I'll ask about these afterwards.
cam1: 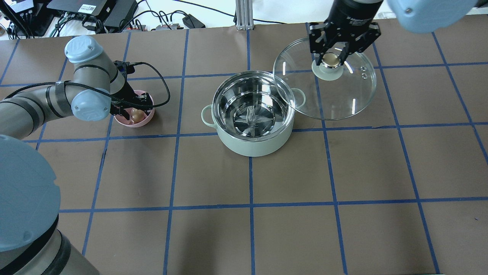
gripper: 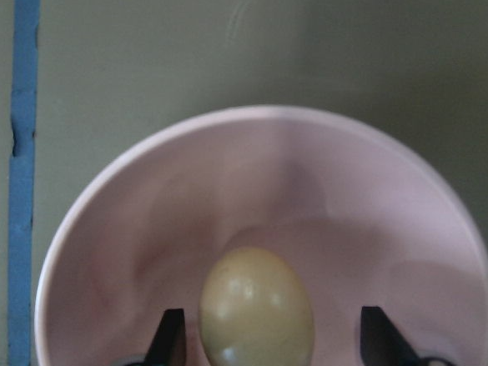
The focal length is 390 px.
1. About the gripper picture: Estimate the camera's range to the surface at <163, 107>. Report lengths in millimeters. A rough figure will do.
158
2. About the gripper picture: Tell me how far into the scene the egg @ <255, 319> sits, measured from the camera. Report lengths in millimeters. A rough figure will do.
130
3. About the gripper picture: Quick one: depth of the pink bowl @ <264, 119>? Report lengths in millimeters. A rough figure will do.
110
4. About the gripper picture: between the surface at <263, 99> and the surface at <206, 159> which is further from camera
surface at <263, 99>
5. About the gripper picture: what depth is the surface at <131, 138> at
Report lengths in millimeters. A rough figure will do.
160
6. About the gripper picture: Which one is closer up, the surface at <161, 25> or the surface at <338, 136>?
surface at <338, 136>
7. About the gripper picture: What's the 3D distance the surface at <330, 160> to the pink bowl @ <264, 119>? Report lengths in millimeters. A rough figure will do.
34
